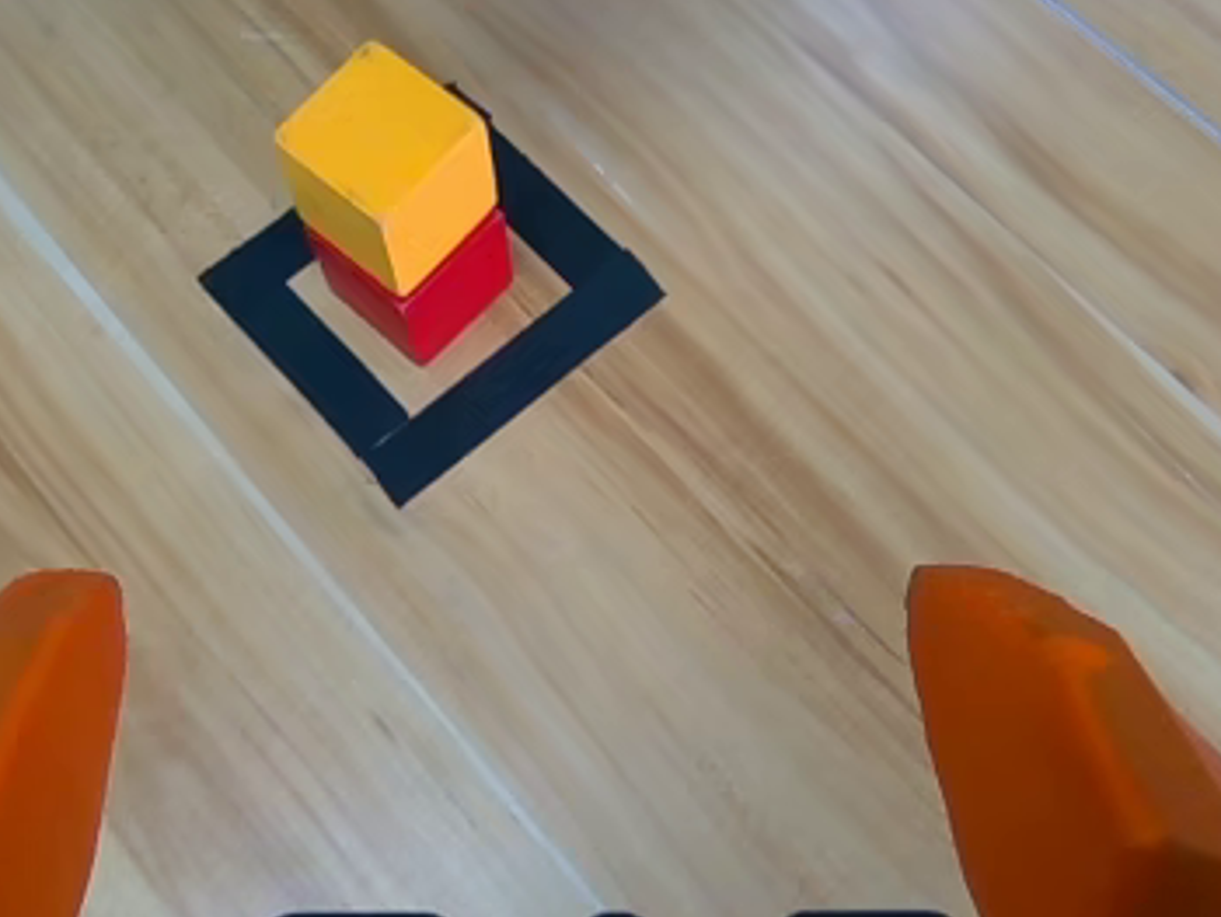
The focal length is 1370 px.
Question: Scanning sideways across the image, starting from which edge, right or left, would the yellow cube seen at (388, 162) turn up sooner?
Answer: left

Question: If you stood where the camera is, facing the same way, which way, right or left, would you turn your head to look straight at the red cube seen at (420, 322)?
Answer: left

Question: Which way should the camera pan to bring the yellow cube seen at (388, 162) to the middle of the frame: right or left?
Answer: left

